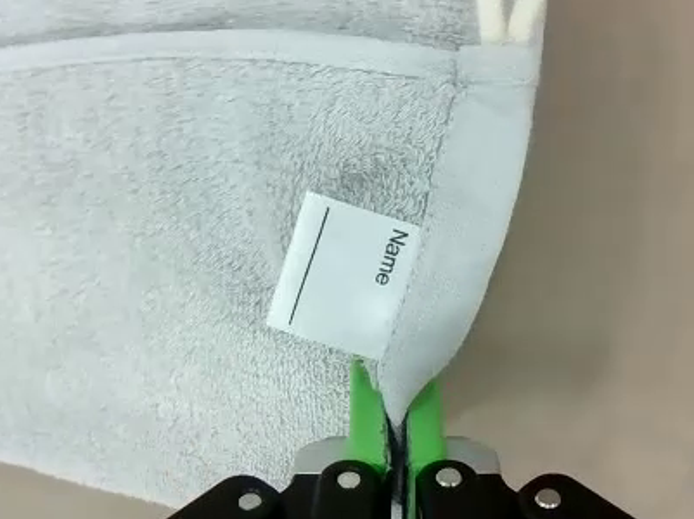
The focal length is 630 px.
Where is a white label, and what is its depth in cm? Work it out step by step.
Pixel: (352, 255)
Endpoints: (323, 342), (365, 210)
Apparent span = √((365 - 323)² + (342 - 210)²) = 139 px
True span ≈ 3.6 cm
Depth = focal length · true span / apparent span = 630 · 3.6 / 139 = 16.3 cm
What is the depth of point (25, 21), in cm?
15.1
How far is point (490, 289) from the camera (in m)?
0.182
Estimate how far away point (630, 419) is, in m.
0.203
